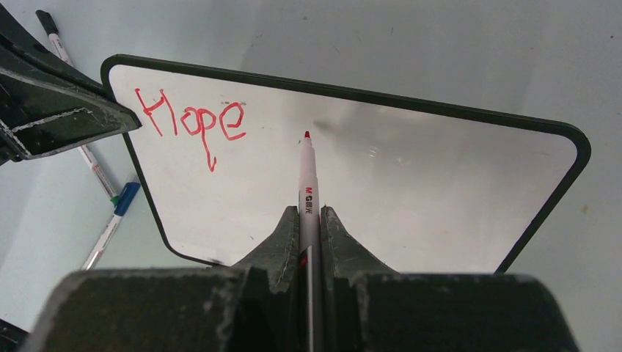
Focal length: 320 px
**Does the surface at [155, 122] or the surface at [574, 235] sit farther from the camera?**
the surface at [574, 235]

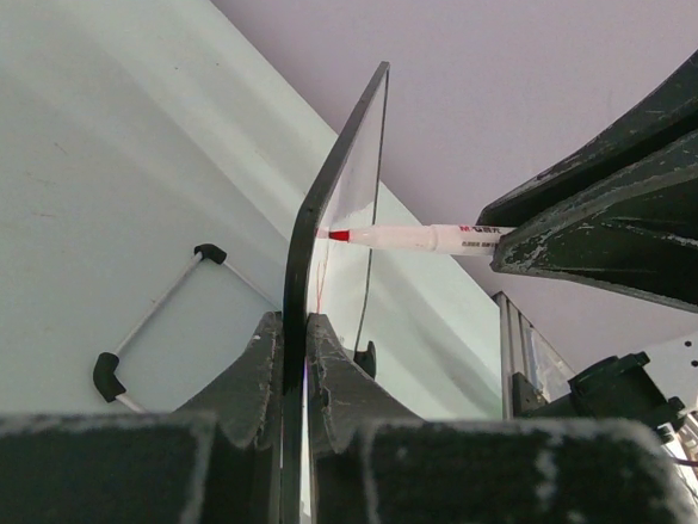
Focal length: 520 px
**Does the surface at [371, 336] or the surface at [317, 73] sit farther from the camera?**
the surface at [317, 73]

